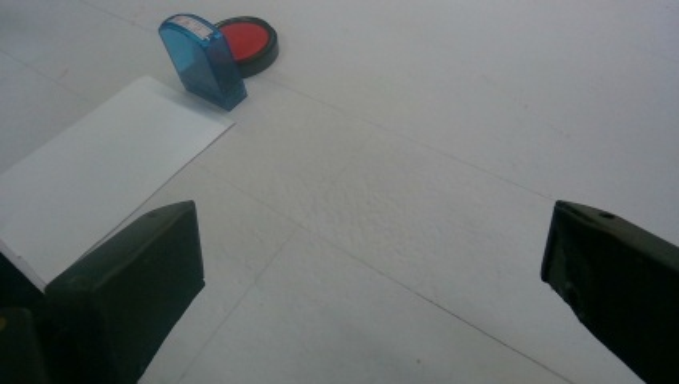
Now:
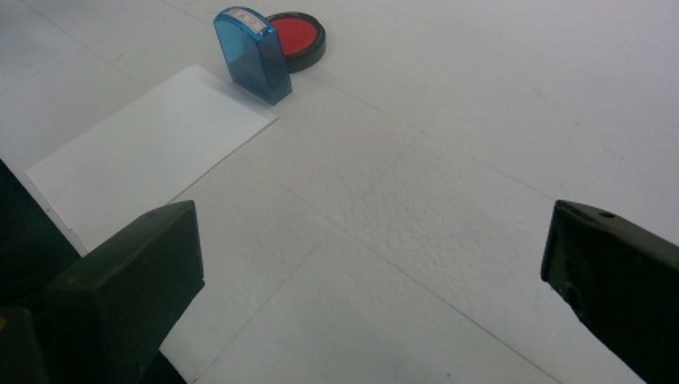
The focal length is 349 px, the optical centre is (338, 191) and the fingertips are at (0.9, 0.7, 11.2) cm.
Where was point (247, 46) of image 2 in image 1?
[196, 53]
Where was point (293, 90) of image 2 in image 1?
[248, 94]
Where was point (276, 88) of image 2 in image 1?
[230, 94]
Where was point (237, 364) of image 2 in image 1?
[207, 375]
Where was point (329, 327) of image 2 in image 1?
[298, 327]
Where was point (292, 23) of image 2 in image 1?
[242, 27]
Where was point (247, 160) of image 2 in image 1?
[205, 168]
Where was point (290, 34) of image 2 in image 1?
[241, 38]
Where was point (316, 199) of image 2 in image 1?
[277, 201]
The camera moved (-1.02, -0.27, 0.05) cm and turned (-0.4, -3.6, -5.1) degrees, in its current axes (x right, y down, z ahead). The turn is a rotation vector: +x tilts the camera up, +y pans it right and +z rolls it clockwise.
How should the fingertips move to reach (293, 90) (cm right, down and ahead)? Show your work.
In image 1: (248, 94)
Lens distortion: small
Without the rotation = (248, 94) rotated by (0.4, 3.6, 5.1) degrees = (280, 86)
Shift in x = 280 - 293 = -13 px
Pixels from centre = 280 - 338 = -58 px
Depth = (focal length × move right - pixels from centre × move ahead) / shift = (349 × (-1.02) - (-58) × 0.05) / (-13) = (-355.98 - (-2.9)) / (-13) = -353.08 / (-13) = 27.2 cm
Right of the camera = (x - centre x) × depth / focal length = (293 - 338) × 27.2 / 349 = -3.5 cm
Down from the camera = (y - centre y) × depth / focal length = (90 - 191) × 27.2 / 349 = -7.9 cm
Offset = (right, down, depth) - fingertips = (-3.5, -7.9, 27.2) - (0.9, 0.7, 11.2) = (-4.4, -8.6, 16.0) cm
Would the fingertips close on that exact spot? no
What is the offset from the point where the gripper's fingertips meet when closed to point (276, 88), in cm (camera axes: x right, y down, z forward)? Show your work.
In image 1: (230, 94)
Lens distortion: small
Without the rotation = (230, 94) rotated by (0.4, 3.6, 5.1) degrees = (262, 85)
Shift in x = 262 - 276 = -14 px
Pixels from centre = 262 - 338 = -76 px
Depth = (focal length × move right - pixels from centre × move ahead) / shift = (349 × (-1.02) - (-76) × 0.05) / (-14) = (-355.98 - (-3.8)) / (-14) = -352.18 / (-14) = 25.2 cm
Right of the camera = (x - centre x) × depth / focal length = (276 - 338) × 25.2 / 349 = -4.5 cm
Down from the camera = (y - centre y) × depth / focal length = (88 - 191) × 25.2 / 349 = -7.4 cm
Offset = (right, down, depth) - fingertips = (-4.5, -7.4, 25.2) - (0.9, 0.7, 11.2) = (-5.4, -8.1, 14.0) cm
Would the fingertips close on that exact spot? no
